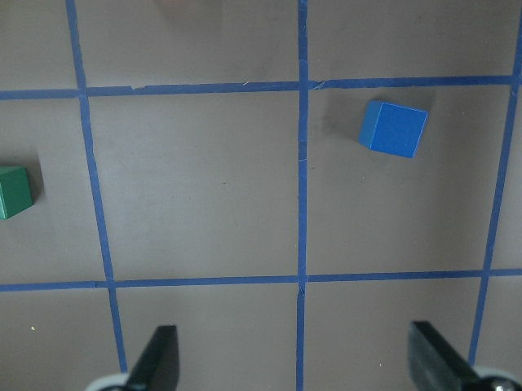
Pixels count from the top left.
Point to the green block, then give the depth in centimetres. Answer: (14, 191), 42.3 cm
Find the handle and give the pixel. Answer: not in frame
